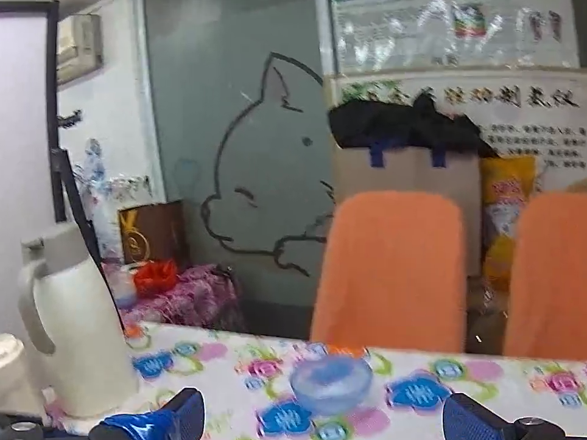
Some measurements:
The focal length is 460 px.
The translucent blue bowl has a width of ninety-five millimetres.
